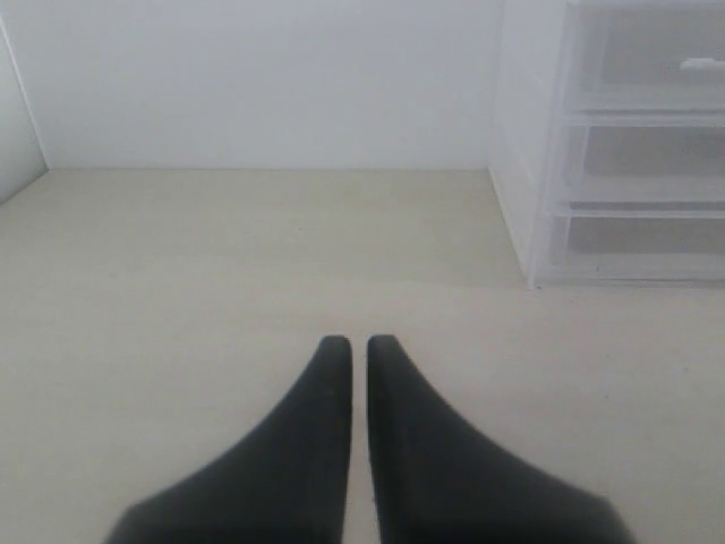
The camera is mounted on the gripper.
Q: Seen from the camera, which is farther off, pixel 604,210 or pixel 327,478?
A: Pixel 604,210
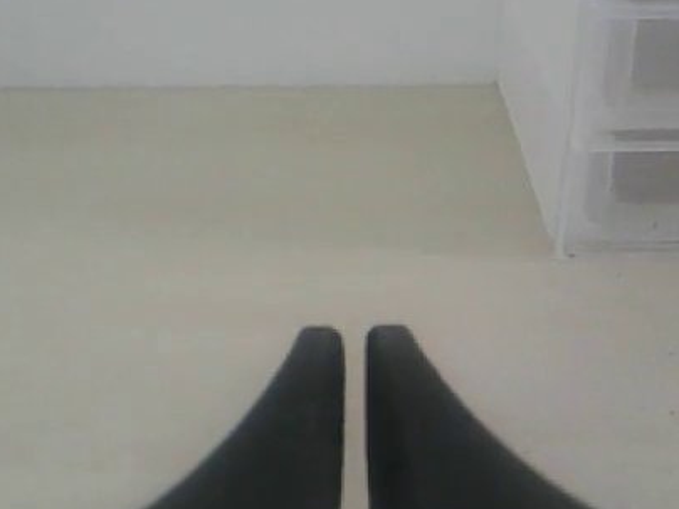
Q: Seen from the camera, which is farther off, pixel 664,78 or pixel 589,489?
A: Pixel 664,78
